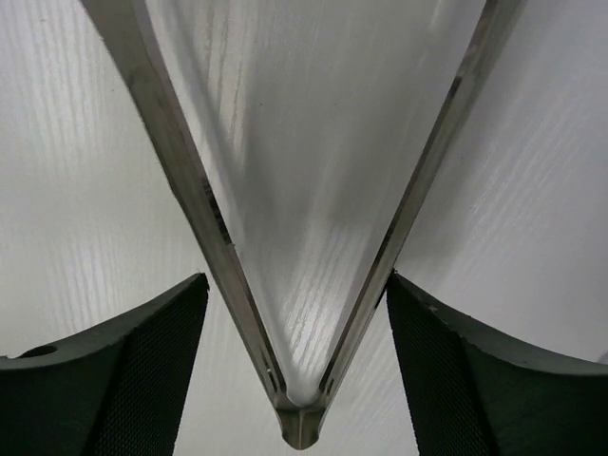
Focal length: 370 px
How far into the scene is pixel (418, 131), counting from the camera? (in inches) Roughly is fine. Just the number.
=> 5
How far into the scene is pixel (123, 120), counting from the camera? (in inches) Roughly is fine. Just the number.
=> 5
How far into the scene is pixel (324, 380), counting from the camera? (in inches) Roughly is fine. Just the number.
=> 8
